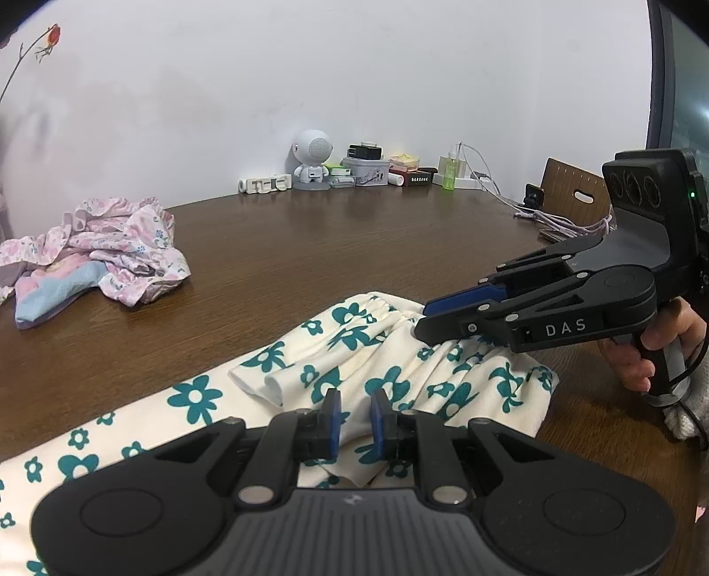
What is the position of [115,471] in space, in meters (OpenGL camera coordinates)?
(-0.053, -0.034, -0.053)

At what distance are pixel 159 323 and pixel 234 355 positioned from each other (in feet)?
0.266

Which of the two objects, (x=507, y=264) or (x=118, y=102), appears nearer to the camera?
(x=507, y=264)

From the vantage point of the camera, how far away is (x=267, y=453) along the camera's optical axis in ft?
0.251

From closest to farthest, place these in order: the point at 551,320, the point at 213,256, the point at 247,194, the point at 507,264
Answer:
1. the point at 551,320
2. the point at 507,264
3. the point at 213,256
4. the point at 247,194

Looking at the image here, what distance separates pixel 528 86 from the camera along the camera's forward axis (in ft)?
3.556

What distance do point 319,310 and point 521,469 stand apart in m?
0.219

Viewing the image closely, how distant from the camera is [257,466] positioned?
6.9cm

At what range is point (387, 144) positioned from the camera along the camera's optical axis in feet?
2.659

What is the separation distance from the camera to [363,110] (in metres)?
0.705

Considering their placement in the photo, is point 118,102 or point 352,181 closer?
point 118,102

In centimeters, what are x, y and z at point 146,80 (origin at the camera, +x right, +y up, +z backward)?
(-36.8, 42.5, -37.5)

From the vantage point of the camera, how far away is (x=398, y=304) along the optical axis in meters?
0.246

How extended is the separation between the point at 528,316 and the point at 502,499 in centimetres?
11.4

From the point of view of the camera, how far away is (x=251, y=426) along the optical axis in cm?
15.4

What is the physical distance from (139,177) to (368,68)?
0.589 meters

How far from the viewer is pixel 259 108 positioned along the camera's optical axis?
0.553 metres

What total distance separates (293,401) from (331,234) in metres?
0.314

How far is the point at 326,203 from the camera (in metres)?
0.564

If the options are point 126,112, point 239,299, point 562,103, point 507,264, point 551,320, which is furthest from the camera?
point 562,103

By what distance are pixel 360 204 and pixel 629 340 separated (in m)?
0.509

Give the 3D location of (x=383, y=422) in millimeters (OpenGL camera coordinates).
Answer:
(10, -35, -109)

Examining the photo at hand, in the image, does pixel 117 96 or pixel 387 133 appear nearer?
pixel 117 96
